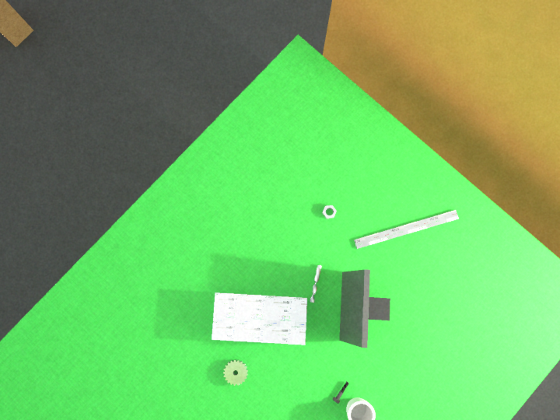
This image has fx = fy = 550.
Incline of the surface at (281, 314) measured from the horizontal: 0°
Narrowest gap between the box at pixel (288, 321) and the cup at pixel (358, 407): 14.0 centimetres
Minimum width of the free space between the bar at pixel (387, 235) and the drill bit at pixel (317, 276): 8.1 centimetres
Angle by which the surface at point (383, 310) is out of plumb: 90°
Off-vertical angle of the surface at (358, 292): 10°
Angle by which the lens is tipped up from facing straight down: 9°
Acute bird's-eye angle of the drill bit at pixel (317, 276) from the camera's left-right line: 78°
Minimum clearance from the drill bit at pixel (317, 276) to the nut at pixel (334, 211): 9.7 centimetres
